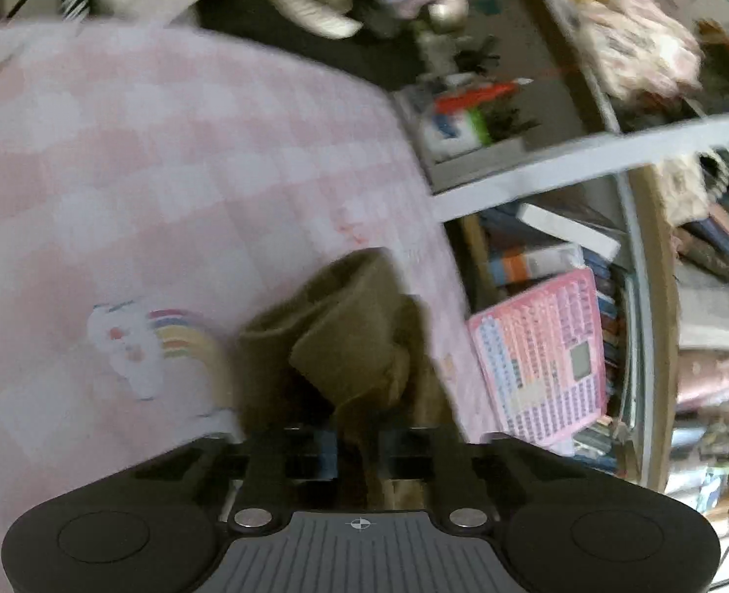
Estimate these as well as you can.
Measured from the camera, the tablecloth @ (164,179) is 5.8 inches away.
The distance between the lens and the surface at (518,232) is 21.3 inches.
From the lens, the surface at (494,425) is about 20.6 inches away.
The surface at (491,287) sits 21.1 inches from the camera.
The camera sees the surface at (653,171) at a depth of 14.6 inches.
